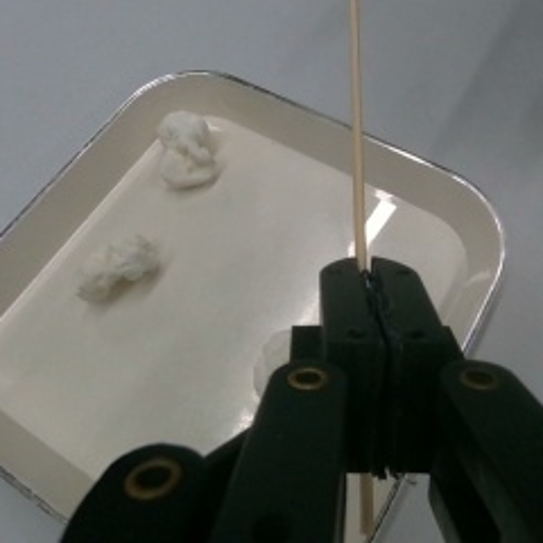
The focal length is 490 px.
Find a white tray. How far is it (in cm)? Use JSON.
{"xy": [62, 378], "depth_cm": 16.1}
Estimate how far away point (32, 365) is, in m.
0.164
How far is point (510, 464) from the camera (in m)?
0.055
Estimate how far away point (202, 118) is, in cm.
18.9
